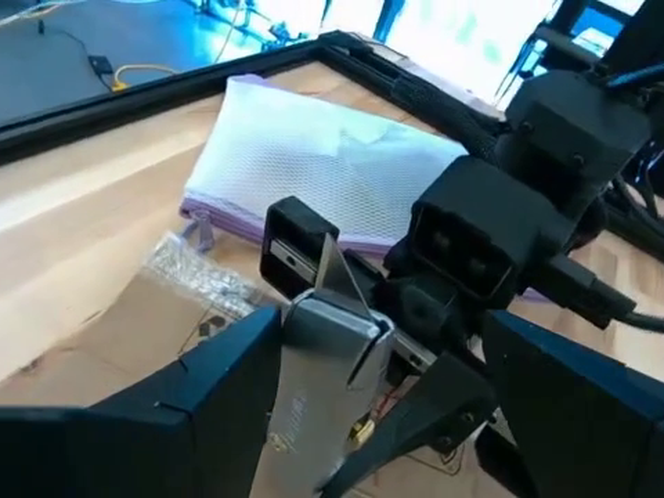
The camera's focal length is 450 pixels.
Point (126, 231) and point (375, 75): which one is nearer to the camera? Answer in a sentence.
Weighing point (126, 231) against point (375, 75) for camera distance, the nearer is point (126, 231).
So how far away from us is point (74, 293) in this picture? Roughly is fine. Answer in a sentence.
The camera is separated from point (74, 293) by 10 in.
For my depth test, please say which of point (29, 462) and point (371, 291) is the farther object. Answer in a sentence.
Between point (371, 291) and point (29, 462), the one that lies farther from the camera is point (371, 291).
